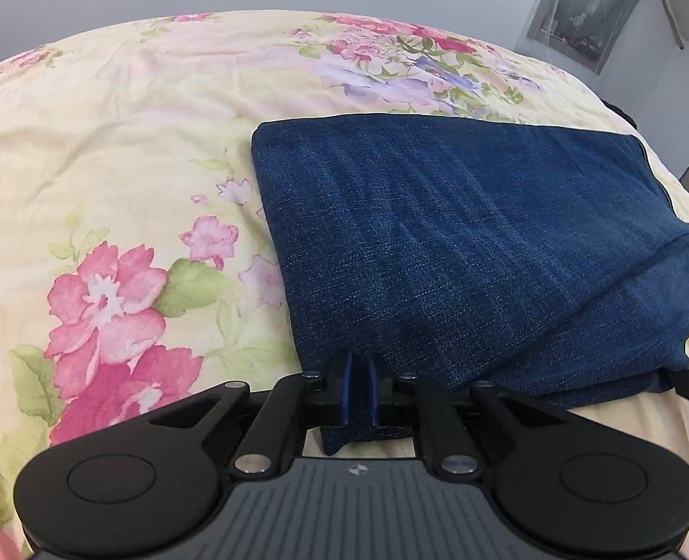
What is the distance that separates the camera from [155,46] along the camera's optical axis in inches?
12.73

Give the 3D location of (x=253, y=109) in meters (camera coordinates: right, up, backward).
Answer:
(-0.076, 0.141, -0.259)

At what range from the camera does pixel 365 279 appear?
0.17m

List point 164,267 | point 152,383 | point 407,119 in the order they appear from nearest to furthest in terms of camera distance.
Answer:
point 152,383, point 164,267, point 407,119

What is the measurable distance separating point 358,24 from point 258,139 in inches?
16.55

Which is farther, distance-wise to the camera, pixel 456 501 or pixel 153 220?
pixel 153 220

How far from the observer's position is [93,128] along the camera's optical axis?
21.0 centimetres

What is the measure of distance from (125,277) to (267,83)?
0.23m

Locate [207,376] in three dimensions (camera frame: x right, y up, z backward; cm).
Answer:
(-5.9, -4.1, -13.9)

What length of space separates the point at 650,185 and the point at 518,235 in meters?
0.33

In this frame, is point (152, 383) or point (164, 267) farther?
point (164, 267)

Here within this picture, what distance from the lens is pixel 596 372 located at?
15.3 centimetres

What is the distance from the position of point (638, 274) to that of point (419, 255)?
19.1cm

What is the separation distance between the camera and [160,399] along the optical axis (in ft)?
0.42

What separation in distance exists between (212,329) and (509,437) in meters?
0.13

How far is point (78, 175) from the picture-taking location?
7.36 inches

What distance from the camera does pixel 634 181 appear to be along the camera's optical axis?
30.7cm

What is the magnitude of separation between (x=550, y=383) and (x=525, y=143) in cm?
24.2

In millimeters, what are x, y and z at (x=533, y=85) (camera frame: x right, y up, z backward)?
(314, 326, -457)

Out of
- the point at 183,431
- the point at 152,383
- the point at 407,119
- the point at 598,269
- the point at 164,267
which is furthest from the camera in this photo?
the point at 407,119

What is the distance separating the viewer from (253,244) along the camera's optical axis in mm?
186

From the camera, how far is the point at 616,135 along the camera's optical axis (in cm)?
34.3
